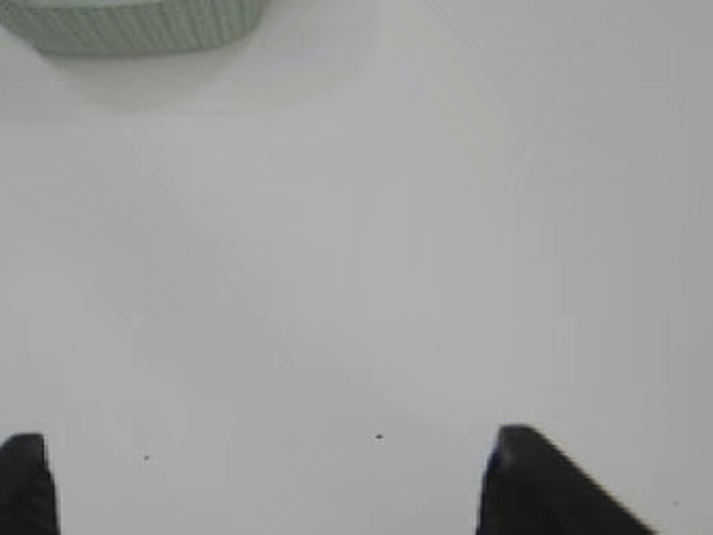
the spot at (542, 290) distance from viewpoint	18.2 in
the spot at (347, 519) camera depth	17.3 in
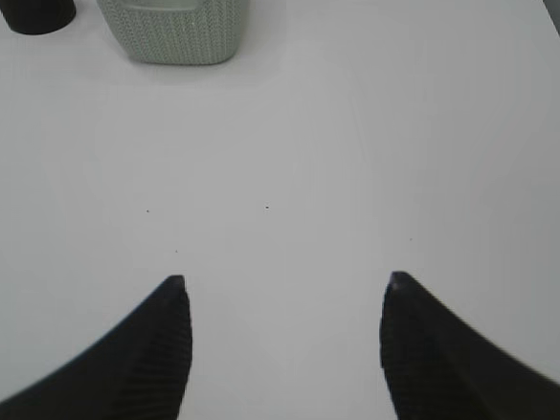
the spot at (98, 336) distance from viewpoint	13.5 in
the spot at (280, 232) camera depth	15.4 in
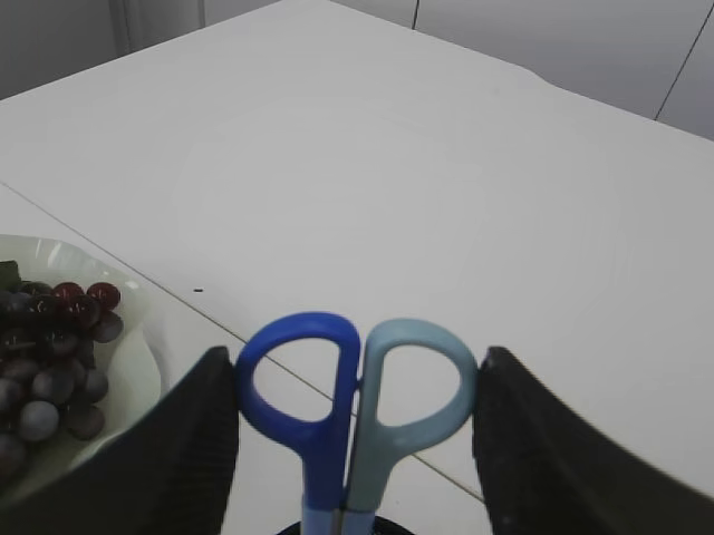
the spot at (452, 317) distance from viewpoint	16.6 in
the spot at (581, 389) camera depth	15.1 in
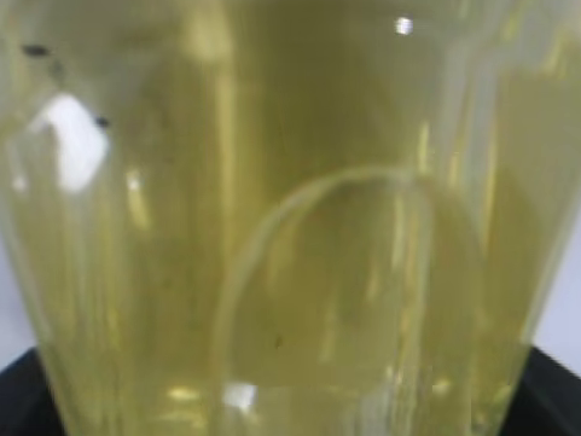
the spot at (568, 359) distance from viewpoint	6.7 in
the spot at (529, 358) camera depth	3.6 in
